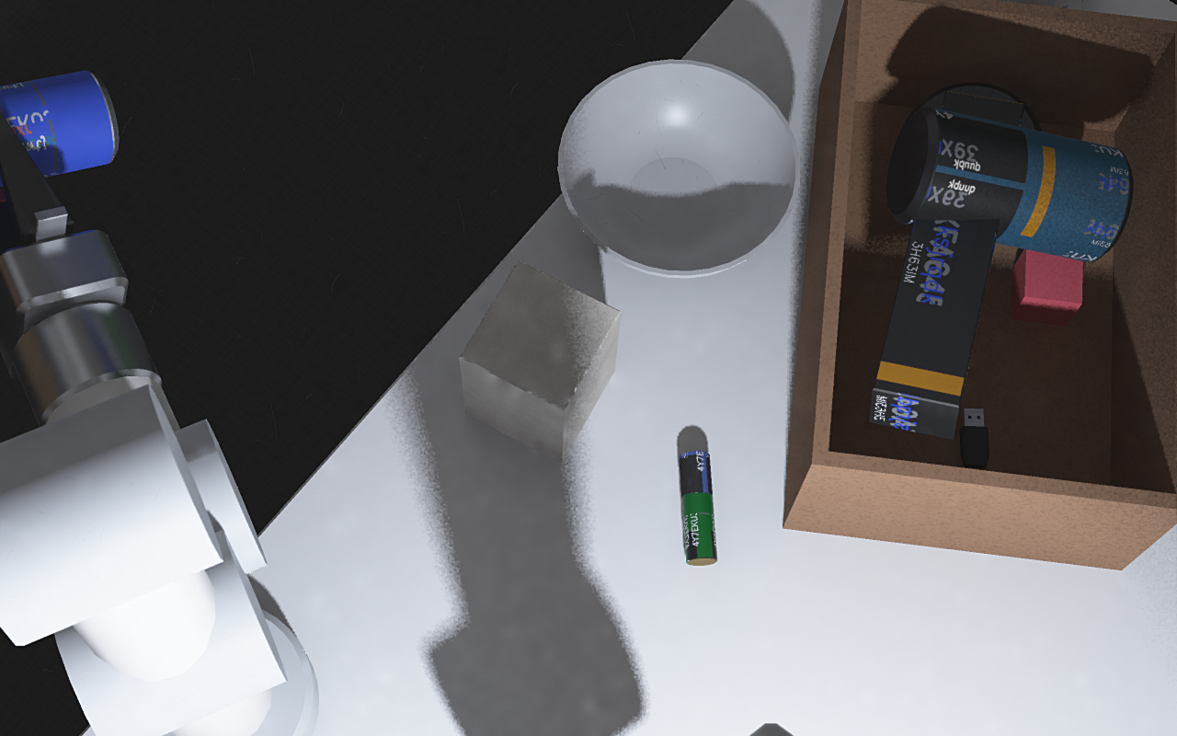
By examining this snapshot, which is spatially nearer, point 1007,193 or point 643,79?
point 1007,193

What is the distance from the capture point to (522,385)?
0.969 meters

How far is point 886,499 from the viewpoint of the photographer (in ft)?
3.167

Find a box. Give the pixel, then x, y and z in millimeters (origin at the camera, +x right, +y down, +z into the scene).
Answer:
[938,307], at (187, -32, 942)

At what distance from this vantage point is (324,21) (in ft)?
6.452

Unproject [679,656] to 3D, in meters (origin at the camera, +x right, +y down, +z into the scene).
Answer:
(0.052, 0.165, 1.009)

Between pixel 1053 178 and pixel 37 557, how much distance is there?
57.2 cm

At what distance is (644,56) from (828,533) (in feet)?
3.374

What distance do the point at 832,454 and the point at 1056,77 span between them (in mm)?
319

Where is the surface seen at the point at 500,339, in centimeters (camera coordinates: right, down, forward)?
(-4.9, -1.6, 97.8)

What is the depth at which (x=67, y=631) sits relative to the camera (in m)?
0.804

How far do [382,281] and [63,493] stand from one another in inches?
46.21

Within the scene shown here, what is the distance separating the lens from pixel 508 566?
1.026 m

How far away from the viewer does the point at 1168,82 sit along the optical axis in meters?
1.033

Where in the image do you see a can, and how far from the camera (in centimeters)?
(1011,183), 95.8 centimeters

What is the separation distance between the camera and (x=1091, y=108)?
111.6 centimetres

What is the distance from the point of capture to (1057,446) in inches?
41.69

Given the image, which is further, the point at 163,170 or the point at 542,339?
the point at 163,170

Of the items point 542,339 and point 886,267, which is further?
point 886,267
